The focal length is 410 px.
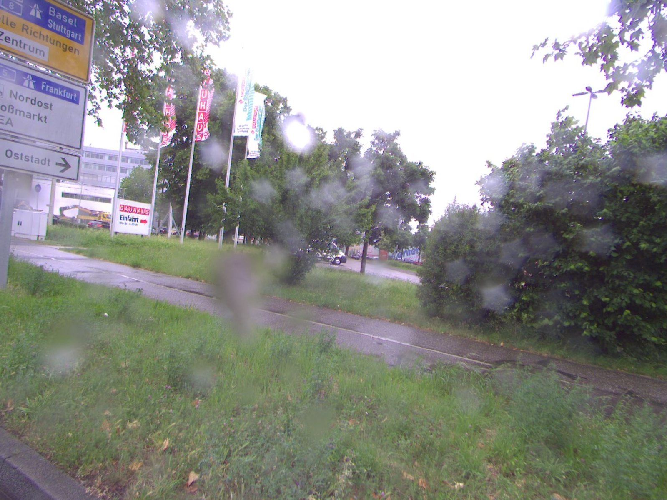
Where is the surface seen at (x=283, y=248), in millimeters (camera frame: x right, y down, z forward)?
(-1671, -32, 13622)

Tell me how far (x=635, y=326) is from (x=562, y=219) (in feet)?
7.40

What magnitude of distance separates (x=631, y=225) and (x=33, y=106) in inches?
417

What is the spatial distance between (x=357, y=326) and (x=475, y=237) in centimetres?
335

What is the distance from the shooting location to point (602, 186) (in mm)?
7991

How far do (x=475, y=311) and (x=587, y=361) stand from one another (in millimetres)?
2297

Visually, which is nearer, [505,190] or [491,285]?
[505,190]

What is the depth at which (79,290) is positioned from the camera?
7226 mm

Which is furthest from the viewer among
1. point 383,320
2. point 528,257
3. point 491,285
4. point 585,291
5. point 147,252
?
point 147,252

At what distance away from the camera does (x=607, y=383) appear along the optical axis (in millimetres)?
6340

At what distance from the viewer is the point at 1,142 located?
654cm

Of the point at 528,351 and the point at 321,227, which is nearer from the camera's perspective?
the point at 528,351

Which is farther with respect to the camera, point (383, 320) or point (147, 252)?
point (147, 252)

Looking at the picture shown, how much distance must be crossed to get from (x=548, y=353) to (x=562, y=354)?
0.80 feet

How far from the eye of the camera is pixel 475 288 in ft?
31.0

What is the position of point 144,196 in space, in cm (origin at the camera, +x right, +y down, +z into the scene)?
(-371, -101, 799)

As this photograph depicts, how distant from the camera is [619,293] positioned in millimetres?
7641

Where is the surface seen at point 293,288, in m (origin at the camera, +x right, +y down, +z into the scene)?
(-1.28, 1.17, 13.04)

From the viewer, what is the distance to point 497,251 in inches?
360

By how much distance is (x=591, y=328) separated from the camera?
7.68 metres

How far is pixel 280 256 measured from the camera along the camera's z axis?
13.6m

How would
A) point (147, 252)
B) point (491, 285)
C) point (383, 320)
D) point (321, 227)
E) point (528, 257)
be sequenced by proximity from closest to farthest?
point (528, 257)
point (383, 320)
point (491, 285)
point (321, 227)
point (147, 252)

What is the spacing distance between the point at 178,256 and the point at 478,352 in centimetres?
1298
